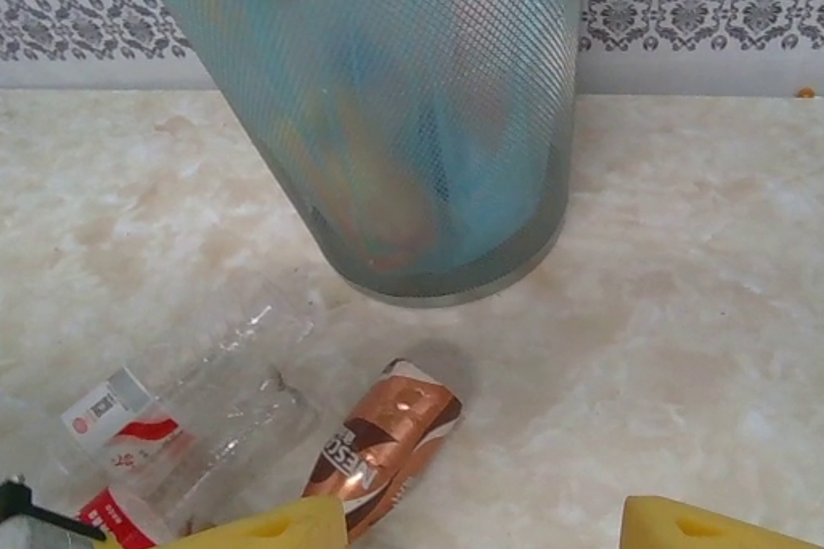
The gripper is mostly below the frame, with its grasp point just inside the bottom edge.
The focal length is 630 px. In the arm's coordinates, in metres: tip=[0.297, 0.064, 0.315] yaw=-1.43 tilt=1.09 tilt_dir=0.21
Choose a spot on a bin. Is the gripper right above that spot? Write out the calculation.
Bin: pixel (386, 89)
Going straight down, the gripper lands: below the picture
Offset right in the picture ≈ -0.056 m
Offset up in the picture ≈ 0.231 m
Picture right, in the arm's axes = (cos(yaw), sin(yaw)) = (cos(-1.43), sin(-1.43)) = (0.140, -0.990)
Picture up, in the arm's axes = (-sin(yaw), cos(yaw)) = (0.990, 0.140)
Move = offset right × picture right + offset up × picture up = -0.056 × (0.140, -0.990) + 0.231 × (0.990, 0.140) = (0.221, 0.088) m
Goal = tip + move = (0.297, 0.064) + (0.221, 0.088) = (0.518, 0.152) m
Distance to move = √(0.221² + 0.088²) = 0.238 m
Lined up (within 0.02 m)? 0.238 ≥ 0.02, so no
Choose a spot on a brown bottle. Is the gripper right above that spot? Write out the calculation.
Brown bottle: pixel (381, 450)
Going straight down, the gripper lands: below the picture
Offset right in the picture ≈ -0.089 m
Offset up in the picture ≈ 0.115 m
Picture right, in the arm's axes = (cos(yaw), sin(yaw)) = (cos(-1.43), sin(-1.43)) = (0.140, -0.990)
Picture up, in the arm's axes = (-sin(yaw), cos(yaw)) = (0.990, 0.140)
Move = offset right × picture right + offset up × picture up = -0.089 × (0.140, -0.990) + 0.115 × (0.990, 0.140) = (0.101, 0.104) m
Goal = tip + move = (0.297, 0.064) + (0.101, 0.104) = (0.398, 0.168) m
Distance to move = √(0.101² + 0.104²) = 0.145 m
Lined up (within 0.02 m)? 0.145 ≥ 0.02, so no
